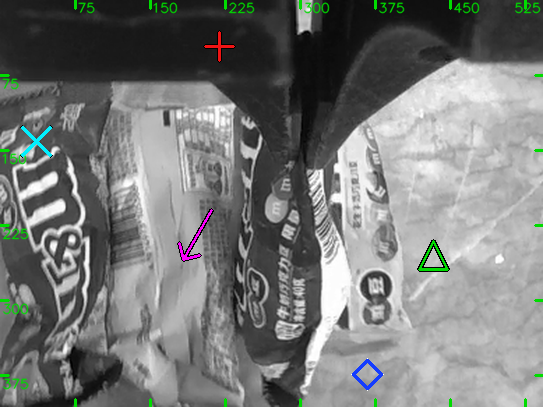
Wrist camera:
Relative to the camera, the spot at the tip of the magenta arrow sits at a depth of 19.0 cm.
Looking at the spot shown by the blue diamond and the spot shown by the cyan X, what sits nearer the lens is the spot shown by the cyan X.
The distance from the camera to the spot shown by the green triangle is 23.6 cm.
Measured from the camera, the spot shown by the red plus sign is 3.4 cm away.
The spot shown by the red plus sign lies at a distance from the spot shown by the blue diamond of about 20.8 cm.
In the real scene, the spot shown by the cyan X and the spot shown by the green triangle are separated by 16.4 cm, point to point.
